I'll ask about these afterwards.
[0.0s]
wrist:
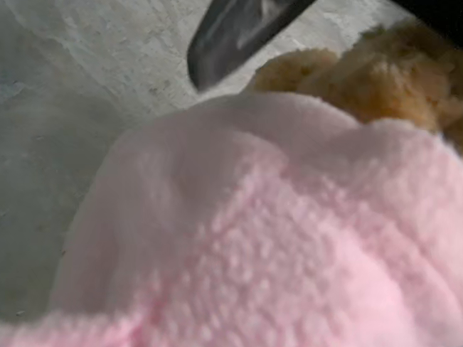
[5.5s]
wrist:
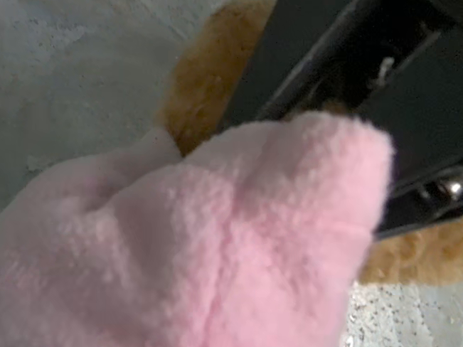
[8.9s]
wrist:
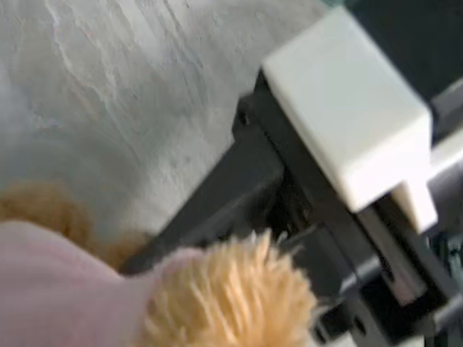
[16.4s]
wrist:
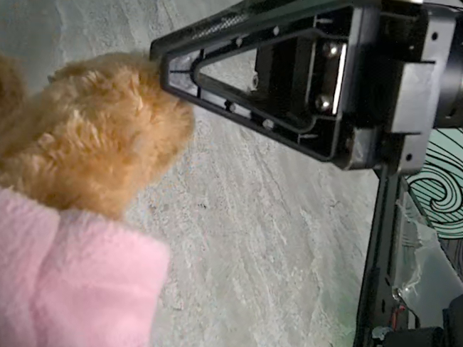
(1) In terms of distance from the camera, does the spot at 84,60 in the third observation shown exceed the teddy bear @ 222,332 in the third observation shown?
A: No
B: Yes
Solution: B: Yes
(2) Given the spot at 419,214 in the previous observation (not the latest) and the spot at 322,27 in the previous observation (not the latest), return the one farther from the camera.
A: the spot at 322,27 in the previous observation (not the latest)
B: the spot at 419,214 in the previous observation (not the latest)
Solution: B: the spot at 419,214 in the previous observation (not the latest)
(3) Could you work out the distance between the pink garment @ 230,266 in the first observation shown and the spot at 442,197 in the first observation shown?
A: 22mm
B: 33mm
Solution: B: 33mm
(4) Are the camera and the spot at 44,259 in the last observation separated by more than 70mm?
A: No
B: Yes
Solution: B: Yes
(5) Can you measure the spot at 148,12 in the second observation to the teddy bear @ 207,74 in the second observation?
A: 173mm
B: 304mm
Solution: A: 173mm
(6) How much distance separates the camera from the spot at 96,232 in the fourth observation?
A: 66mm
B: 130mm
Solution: B: 130mm
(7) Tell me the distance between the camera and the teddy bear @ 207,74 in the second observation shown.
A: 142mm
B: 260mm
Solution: A: 142mm
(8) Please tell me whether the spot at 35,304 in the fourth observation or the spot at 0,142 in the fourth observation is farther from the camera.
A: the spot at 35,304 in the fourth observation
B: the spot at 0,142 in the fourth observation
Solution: B: the spot at 0,142 in the fourth observation
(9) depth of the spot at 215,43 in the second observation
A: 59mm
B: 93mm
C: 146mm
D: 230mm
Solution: C: 146mm
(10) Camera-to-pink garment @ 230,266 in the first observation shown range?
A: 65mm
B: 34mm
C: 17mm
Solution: A: 65mm
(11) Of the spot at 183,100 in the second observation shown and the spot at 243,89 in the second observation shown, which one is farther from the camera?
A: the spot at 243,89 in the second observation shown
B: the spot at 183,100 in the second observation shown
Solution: B: the spot at 183,100 in the second observation shown
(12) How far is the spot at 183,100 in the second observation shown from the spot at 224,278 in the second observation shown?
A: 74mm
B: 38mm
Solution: A: 74mm
